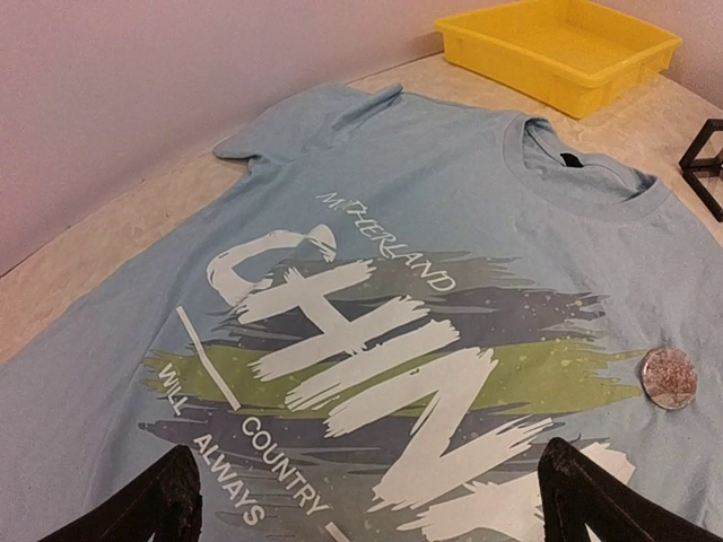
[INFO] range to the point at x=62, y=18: 10.4 inches
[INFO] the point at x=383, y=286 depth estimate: 10.8 inches
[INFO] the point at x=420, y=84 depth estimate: 18.1 inches
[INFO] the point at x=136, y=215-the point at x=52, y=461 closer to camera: The point at x=52, y=461
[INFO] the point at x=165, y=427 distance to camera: 8.9 inches
